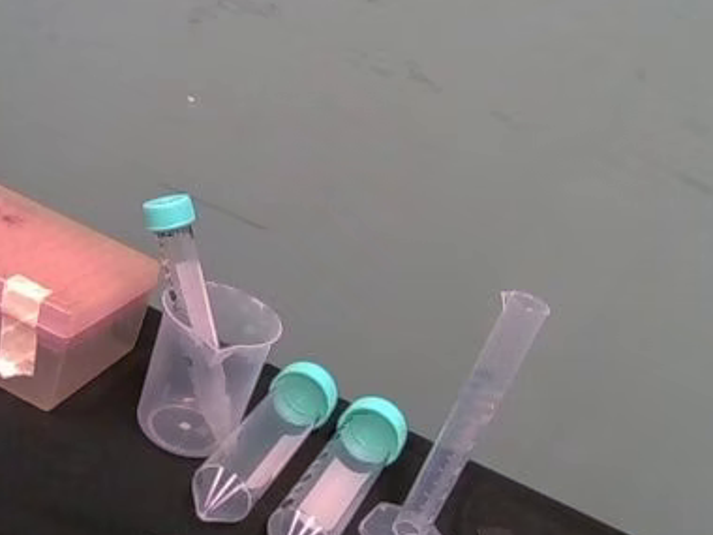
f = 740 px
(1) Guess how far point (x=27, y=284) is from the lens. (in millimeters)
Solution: 315 mm
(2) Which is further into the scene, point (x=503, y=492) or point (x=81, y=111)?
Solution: point (x=81, y=111)
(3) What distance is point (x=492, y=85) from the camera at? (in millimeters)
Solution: 619 mm
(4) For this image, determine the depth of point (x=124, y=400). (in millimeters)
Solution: 356 mm
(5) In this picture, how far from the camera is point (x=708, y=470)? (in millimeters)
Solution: 662 mm
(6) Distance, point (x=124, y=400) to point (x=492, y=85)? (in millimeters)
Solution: 406 mm
